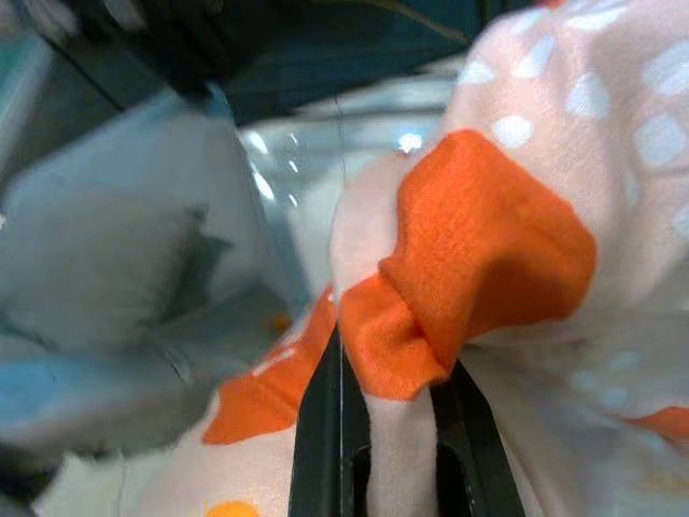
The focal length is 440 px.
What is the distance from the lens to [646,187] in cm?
7.1

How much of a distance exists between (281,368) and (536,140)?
0.09 metres

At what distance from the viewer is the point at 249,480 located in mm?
89

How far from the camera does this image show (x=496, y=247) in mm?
66

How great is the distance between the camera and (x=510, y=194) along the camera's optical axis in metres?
0.07

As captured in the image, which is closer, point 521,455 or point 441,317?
point 441,317

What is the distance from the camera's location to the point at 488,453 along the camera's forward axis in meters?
0.06

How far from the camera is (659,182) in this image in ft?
0.23

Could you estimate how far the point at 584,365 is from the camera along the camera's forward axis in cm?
11.6

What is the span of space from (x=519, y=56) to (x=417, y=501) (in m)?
0.08

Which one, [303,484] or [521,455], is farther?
[521,455]

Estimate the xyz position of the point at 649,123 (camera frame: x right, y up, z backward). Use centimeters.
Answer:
(5.0, 2.1, -7.2)

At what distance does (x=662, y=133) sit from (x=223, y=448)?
0.11 meters

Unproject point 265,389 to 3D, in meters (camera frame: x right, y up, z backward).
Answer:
(-0.021, -0.036, -0.115)

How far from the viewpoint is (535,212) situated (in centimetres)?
6.9

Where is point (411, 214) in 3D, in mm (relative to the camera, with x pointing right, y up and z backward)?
(11, 6, -70)

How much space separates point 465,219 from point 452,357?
0.071 ft

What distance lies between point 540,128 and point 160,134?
0.92m

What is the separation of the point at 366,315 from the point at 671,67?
0.06m

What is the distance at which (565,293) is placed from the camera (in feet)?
0.27
